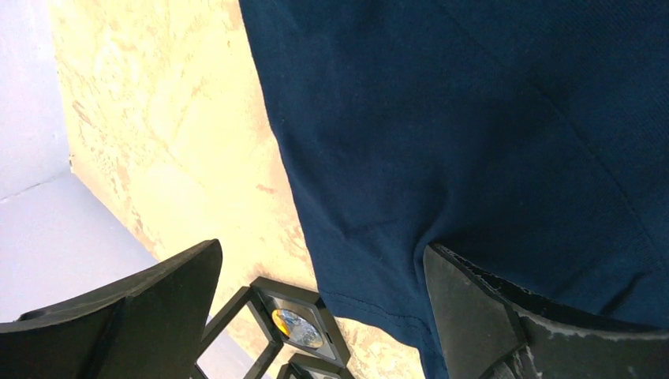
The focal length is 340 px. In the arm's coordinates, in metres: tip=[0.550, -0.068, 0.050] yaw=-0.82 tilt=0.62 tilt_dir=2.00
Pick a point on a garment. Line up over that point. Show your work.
Garment: at (468, 114)
Going straight down, the gripper lands at: (351, 217)
Gap right in the image ≈ 0.041 m
Gap up in the image ≈ 0.064 m
Image right, in the arm's axes = (cos(yaw), sin(yaw)) = (cos(-0.82), sin(-0.82)) = (0.682, -0.731)
Image up, in the arm's axes = (-sin(yaw), cos(yaw)) = (0.731, 0.682)
Move = gap right * image right + gap up * image up = 0.041 * (0.682, -0.731) + 0.064 * (0.731, 0.682) = (0.075, 0.014) m
Goal = tip + move = (0.550, -0.068) + (0.075, 0.014) = (0.625, -0.054) m
Distance to move = sqrt(0.075^2 + 0.014^2) = 0.076 m
Lined up before moving (within 0.02 m)? 0.076 >= 0.02, so no
